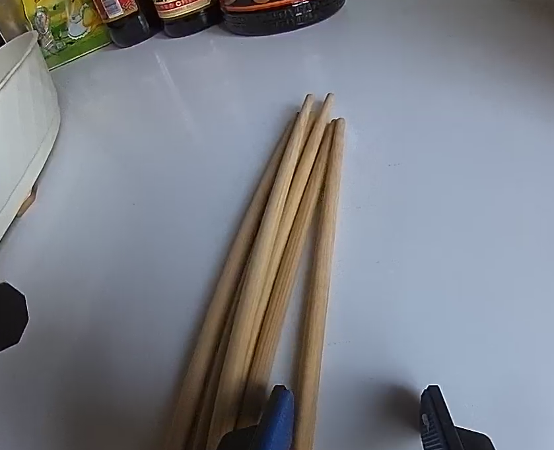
So how far away from us is pixel (473,4) in this picture (inches)? -> 10.8 inches
Give me the depth of pixel (46,221). (in inches) -> 9.0 inches
distance camera pixel (378,111)
(in inches) -> 8.0 inches
distance camera pixel (86,299)
(in inches) -> 7.0 inches
Find which of pixel (529,175) and pixel (455,380) lies farther from the camera. -> Pixel (529,175)
Checking: how far is pixel (459,355) from my camera right now (inches)? -> 4.7 inches
